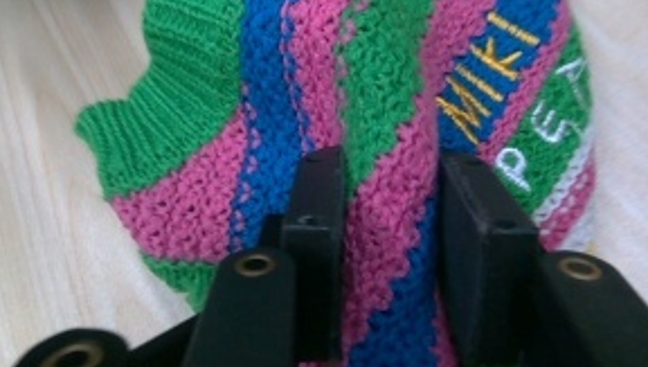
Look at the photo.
distance from camera to the spot at pixel (595, 68)? I need it in centimetres. Roughly is fine.
Answer: 13 centimetres
How far does the spot at pixel (462, 16) lie from the point of view of this shot? I need it in centimetres. Roughly is fine.
Answer: 11 centimetres
What distance separates the spot at pixel (68, 302) from the camera? I need it in centimetres. Roughly is fine.
Answer: 15 centimetres
